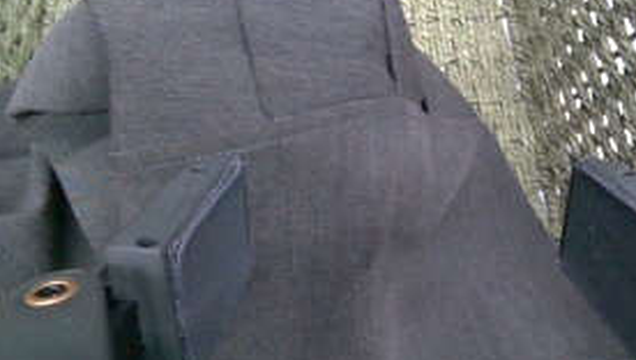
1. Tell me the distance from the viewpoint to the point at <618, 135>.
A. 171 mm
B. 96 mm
A.
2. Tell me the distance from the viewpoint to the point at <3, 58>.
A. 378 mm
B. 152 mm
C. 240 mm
C.
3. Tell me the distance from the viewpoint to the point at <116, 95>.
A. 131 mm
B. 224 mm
A.
